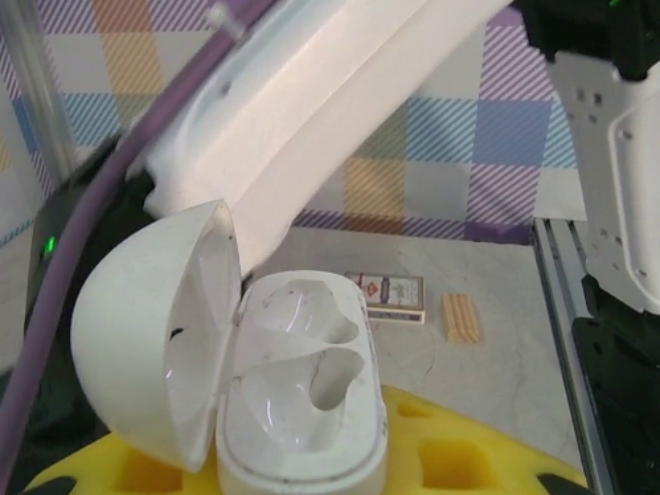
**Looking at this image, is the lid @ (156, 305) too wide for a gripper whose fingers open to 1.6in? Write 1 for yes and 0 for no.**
0

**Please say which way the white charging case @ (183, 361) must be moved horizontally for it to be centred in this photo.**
right

